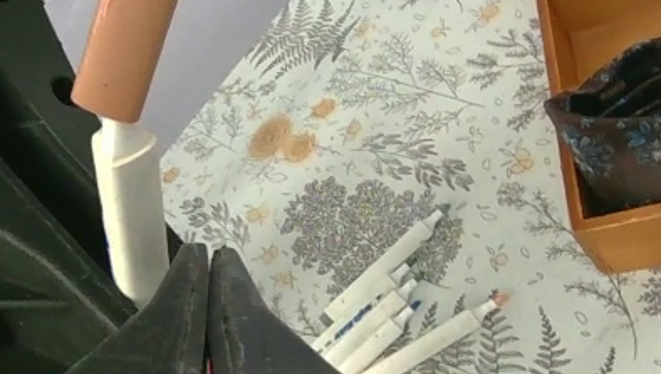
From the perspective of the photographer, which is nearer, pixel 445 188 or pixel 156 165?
pixel 156 165

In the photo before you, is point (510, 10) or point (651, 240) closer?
point (651, 240)

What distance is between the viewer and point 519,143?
1.586 feet

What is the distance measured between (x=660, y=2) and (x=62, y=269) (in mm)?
434

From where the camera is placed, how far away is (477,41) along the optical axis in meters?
0.552

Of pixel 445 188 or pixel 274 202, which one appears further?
pixel 274 202

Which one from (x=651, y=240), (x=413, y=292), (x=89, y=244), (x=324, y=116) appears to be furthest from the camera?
(x=324, y=116)

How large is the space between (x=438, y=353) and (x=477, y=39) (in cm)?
23.9

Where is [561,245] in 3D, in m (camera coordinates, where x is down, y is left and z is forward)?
(0.033, -0.127, 0.433)

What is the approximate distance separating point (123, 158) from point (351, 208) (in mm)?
408

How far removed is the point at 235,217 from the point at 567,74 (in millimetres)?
276

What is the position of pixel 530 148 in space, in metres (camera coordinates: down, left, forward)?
(-0.024, -0.122, 0.477)

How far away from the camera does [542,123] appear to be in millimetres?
482

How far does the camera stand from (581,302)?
1.343 feet

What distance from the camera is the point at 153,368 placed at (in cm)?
8.2

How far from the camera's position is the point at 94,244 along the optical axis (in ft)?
0.547

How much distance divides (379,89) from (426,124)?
0.064m

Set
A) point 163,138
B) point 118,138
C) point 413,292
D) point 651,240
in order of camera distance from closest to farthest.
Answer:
1. point 118,138
2. point 651,240
3. point 413,292
4. point 163,138

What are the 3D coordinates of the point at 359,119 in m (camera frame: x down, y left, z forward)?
(-0.052, -0.021, 0.576)

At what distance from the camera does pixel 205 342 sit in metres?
0.095

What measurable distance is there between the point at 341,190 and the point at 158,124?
283mm

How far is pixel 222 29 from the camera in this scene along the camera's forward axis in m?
0.750

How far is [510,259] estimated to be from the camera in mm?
446
